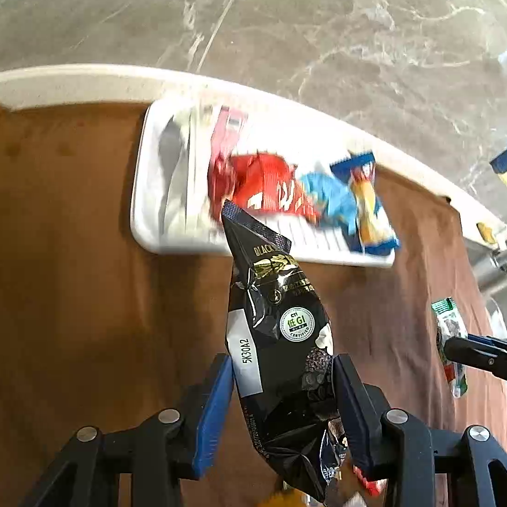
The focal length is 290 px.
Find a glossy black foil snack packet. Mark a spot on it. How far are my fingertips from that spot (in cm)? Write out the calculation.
Where the fingertips would meet: pixel (281, 365), depth: about 13.1 cm
Glossy black foil snack packet: pixel (279, 334), depth: about 11.5 cm
Forward = object depth - fingertip depth = 11.5 - 13.1 = -1.6 cm
Right of the fingertips: about -0.1 cm
Down from the fingertips: about -1.7 cm
Distance = sqrt(forward^2 + right^2 + down^2) = sqrt((-1.6)^2 + (-0.1)^2 + (-1.7)^2) = 2.3 cm
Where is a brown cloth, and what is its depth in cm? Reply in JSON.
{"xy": [56, 328], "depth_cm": 14.2}
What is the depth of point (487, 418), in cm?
36.5
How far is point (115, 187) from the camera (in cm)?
20.4
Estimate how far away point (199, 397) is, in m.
0.086
